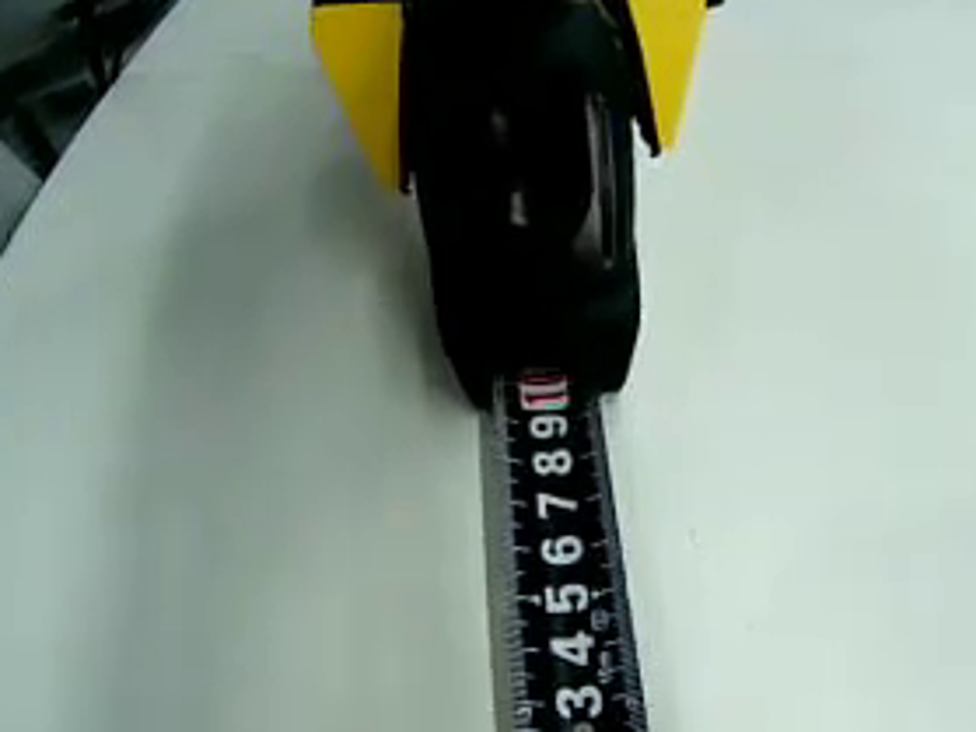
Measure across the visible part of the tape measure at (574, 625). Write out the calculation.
Actual span: about 2.3 cm
Edges: (503, 634), (632, 618)
Span in the image = sqrt((632 - 503)^2 + (634 - 618)^2) = 130 px
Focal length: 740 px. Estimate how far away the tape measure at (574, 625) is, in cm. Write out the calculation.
Distance from the camera = focal length * actual span / span in the image = 740 * 2.3 / 130 = 13.1 cm
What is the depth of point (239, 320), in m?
0.195
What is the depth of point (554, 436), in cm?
15.3
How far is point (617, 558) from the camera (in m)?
0.139
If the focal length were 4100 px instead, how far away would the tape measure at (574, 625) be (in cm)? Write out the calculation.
Distance from the camera = focal length * actual span / span in the image = 4100 * 2.3 / 130 = 72.5 cm
